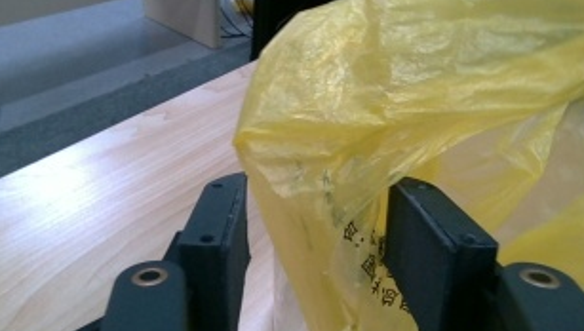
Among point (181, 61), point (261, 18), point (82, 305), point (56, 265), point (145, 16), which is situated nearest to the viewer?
point (82, 305)

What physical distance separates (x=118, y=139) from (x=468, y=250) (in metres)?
0.37

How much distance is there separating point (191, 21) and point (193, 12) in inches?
2.14

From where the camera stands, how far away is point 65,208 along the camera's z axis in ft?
1.03

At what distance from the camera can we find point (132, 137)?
1.282 ft

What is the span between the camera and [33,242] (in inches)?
11.33

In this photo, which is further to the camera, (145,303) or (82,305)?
(82,305)

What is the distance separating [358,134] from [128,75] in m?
1.85

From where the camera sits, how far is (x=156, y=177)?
0.35 m

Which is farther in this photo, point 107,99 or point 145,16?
point 145,16

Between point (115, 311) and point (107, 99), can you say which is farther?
point (107, 99)

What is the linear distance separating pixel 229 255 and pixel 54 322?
0.758ft

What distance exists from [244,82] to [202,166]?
15.6 centimetres

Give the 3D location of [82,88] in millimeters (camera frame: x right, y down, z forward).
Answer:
(-841, -309, 1648)

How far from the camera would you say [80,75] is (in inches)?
68.11

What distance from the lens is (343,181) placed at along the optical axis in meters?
0.10

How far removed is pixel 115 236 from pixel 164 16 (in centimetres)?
211.0

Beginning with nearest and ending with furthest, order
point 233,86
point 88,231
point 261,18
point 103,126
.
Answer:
point 88,231
point 233,86
point 103,126
point 261,18

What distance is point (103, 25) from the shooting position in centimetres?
210.9

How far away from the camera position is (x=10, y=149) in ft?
4.36

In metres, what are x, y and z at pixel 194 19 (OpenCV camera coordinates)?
(-0.473, -0.707, 2.029)

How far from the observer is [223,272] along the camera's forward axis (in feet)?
0.24

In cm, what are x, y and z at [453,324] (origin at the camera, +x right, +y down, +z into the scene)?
(2.9, 2.9, 7.3)
